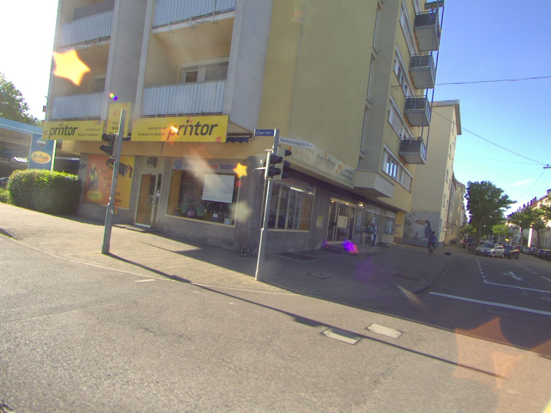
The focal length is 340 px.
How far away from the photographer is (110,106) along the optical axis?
12749mm

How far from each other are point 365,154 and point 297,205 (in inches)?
328

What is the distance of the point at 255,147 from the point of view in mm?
11067

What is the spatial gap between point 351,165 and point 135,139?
9.37 m

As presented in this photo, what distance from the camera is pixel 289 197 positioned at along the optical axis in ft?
46.6

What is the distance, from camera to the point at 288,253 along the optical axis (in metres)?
13.3

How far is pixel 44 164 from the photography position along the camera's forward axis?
20.8 m

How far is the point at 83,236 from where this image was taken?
10.4 metres

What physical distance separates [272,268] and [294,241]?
4.39 metres

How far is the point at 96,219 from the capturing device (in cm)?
1537

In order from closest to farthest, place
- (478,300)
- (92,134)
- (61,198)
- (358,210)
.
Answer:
1. (478,300)
2. (92,134)
3. (61,198)
4. (358,210)

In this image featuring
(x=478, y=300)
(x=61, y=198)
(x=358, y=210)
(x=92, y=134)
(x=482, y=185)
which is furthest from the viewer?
(x=482, y=185)

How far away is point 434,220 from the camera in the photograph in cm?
3688

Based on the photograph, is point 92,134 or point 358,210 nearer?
point 92,134

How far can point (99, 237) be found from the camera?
34.4 feet

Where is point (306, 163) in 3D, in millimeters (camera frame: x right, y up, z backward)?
(1072, 1423, -11816)

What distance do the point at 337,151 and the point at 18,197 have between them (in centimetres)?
1548

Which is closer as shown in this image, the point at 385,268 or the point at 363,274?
the point at 363,274

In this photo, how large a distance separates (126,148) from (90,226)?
3520 millimetres

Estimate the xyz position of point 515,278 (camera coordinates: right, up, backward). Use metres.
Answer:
(12.13, -3.52, -16.94)

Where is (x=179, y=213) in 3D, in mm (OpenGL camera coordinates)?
(-3744, -263, -13304)

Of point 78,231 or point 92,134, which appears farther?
point 92,134

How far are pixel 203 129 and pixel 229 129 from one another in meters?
1.01
